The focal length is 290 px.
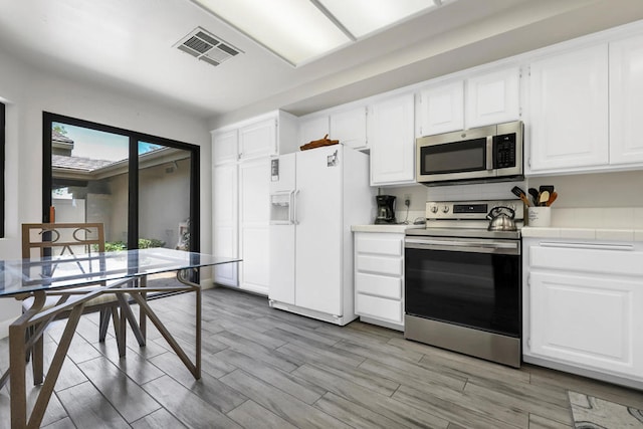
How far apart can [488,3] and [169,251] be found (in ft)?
9.58

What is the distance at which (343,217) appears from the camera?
2.74 meters

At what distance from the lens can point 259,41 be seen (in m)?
2.38

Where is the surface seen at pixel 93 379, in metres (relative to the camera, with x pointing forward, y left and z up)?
(1.83, 1.42, -1.03)

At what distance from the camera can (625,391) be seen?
68.0 inches

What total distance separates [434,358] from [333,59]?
257 centimetres

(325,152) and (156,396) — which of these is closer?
(156,396)

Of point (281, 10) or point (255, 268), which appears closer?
point (281, 10)

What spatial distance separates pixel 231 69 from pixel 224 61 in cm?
15

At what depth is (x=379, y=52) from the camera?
2480 mm

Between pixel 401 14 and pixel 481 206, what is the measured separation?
64.1 inches

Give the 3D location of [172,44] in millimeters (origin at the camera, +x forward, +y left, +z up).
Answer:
(2406, 1225, 1394)

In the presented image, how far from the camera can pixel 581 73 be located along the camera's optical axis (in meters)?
2.04

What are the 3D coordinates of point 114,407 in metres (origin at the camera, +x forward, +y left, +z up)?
(1.56, 1.11, -1.03)

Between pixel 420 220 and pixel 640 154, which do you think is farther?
pixel 420 220

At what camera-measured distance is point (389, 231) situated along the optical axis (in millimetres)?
2607

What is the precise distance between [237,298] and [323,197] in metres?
1.83

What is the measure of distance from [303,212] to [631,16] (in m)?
2.69

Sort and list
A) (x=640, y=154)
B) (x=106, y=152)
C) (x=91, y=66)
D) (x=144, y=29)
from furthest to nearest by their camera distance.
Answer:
(x=106, y=152)
(x=91, y=66)
(x=144, y=29)
(x=640, y=154)

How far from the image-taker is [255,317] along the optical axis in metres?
2.96

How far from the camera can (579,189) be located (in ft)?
7.50

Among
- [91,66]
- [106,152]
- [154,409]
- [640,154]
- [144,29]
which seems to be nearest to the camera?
[154,409]

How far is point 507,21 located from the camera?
1968mm
